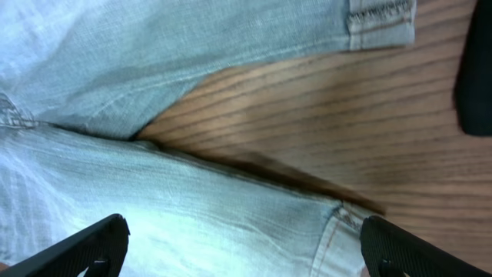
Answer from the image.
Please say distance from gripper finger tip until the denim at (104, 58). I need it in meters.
0.197

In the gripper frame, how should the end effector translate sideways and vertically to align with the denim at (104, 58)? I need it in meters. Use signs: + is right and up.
[-0.121, 0.044]

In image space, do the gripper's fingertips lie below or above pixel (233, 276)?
above

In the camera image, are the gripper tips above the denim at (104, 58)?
no

